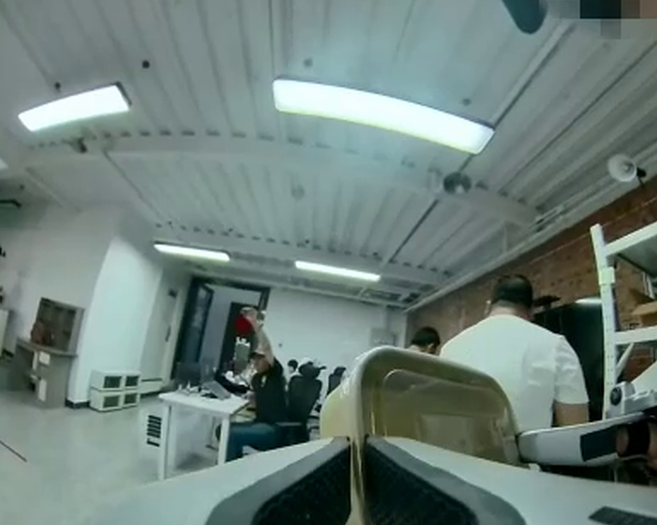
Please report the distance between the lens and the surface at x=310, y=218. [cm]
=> Roughly 319.1cm.
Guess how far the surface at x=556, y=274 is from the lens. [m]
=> Its depth is about 1.763m.
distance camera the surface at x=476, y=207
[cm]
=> 207.5cm.
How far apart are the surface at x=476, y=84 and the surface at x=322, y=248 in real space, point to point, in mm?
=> 2918mm
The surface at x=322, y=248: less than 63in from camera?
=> No.
